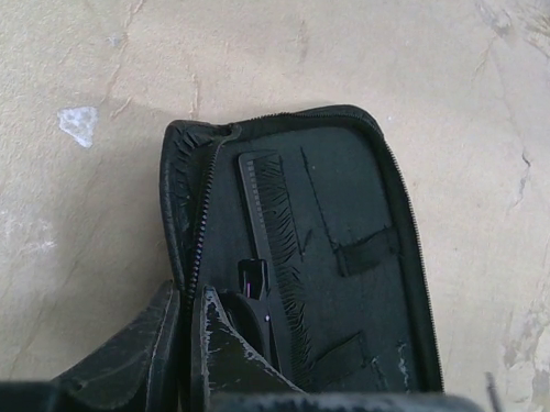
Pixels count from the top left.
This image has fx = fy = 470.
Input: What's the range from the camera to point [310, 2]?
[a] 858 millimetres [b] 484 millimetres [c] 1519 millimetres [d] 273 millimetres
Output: [d] 273 millimetres
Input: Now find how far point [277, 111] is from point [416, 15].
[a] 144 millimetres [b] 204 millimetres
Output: [a] 144 millimetres
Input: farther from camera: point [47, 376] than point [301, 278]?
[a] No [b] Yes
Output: [a] No
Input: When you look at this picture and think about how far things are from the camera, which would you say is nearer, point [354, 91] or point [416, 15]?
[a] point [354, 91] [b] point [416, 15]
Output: [a] point [354, 91]
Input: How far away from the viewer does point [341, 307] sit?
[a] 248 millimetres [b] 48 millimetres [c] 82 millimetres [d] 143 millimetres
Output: [a] 248 millimetres
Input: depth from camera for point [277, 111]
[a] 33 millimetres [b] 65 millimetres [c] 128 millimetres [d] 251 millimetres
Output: [d] 251 millimetres
